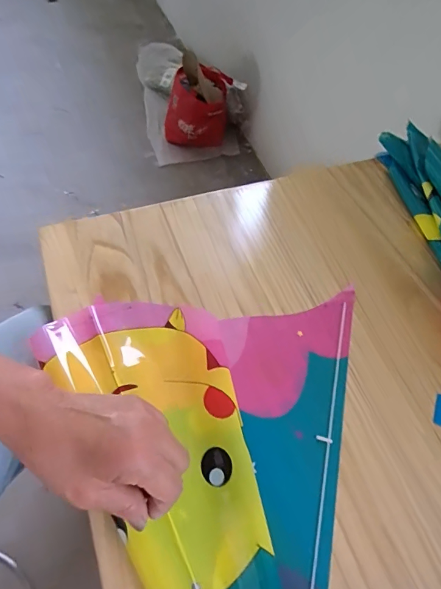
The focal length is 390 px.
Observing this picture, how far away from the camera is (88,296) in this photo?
501 mm

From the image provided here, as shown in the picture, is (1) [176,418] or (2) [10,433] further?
(1) [176,418]

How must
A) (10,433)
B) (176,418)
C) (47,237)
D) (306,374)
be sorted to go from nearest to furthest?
1. (10,433)
2. (176,418)
3. (306,374)
4. (47,237)

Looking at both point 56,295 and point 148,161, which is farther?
point 148,161

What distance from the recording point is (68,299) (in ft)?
1.644

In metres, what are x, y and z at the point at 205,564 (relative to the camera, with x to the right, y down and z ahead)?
(-0.014, 0.246, 0.352)

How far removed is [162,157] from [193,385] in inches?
47.88

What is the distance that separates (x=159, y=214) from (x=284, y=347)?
0.273 metres

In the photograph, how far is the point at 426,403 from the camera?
464 millimetres

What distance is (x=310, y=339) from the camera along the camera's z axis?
49.7 centimetres

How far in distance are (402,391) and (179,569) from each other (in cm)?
31.5

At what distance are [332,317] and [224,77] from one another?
3.644ft

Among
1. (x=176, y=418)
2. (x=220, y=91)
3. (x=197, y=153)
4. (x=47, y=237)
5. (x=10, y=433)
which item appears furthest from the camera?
(x=197, y=153)

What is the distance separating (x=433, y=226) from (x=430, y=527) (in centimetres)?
40.7

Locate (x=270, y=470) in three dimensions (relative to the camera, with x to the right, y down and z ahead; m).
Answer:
(0.053, 0.188, 0.414)

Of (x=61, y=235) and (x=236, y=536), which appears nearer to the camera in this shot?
(x=236, y=536)

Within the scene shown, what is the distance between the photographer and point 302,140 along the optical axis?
144.5 centimetres

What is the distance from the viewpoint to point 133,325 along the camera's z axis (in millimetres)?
489

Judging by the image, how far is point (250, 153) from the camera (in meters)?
1.422

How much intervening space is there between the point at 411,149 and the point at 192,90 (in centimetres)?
82.0

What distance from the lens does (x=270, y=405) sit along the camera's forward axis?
1.472ft

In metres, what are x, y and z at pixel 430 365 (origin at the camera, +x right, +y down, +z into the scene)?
(0.266, 0.090, 0.491)

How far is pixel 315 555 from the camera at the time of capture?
1.226 feet
